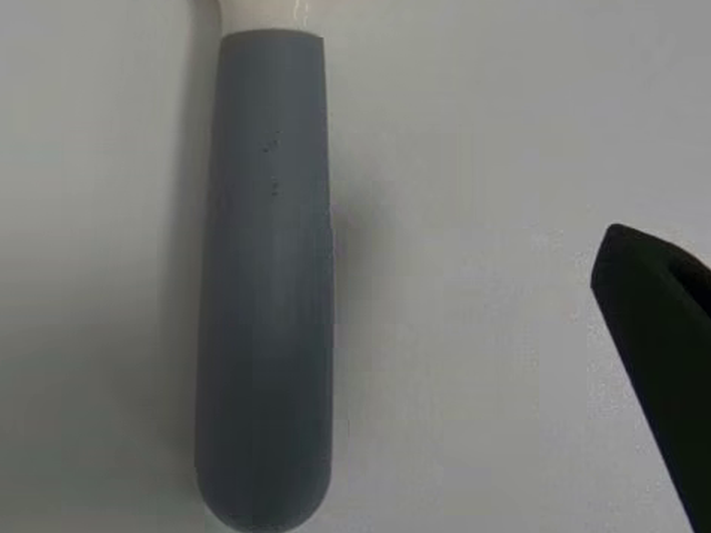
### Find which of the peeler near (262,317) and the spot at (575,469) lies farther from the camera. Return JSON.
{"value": "spot at (575,469)"}

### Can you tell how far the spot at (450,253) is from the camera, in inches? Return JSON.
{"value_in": 7.3}

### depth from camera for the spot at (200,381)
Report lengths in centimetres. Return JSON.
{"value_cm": 16.6}

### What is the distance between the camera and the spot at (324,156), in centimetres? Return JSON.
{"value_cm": 16.7}

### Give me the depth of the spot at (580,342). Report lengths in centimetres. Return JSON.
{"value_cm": 18.8}

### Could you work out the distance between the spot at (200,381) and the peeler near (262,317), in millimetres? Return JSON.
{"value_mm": 17}

